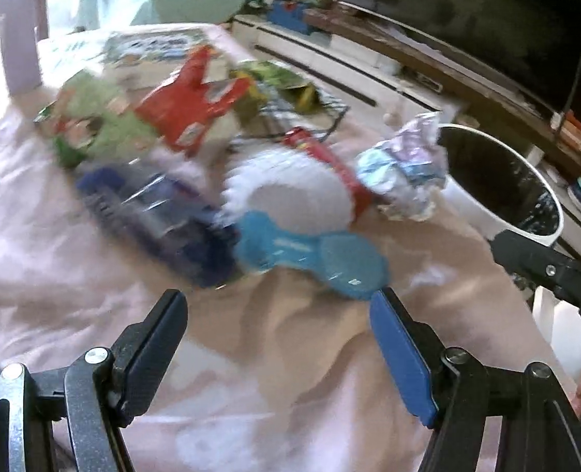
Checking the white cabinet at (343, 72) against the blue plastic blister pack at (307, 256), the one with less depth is the blue plastic blister pack.
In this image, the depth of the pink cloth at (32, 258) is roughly 16.1 centimetres.
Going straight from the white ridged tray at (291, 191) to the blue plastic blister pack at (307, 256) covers 3.8 centimetres.
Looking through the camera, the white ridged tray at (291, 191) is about 18.5 centimetres away.
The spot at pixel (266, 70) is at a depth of 35.2 centimetres.
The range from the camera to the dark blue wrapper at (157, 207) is 15.7 centimetres.
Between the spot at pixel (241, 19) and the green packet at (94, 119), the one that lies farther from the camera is the spot at pixel (241, 19).
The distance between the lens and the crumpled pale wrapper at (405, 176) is 21.8 centimetres.
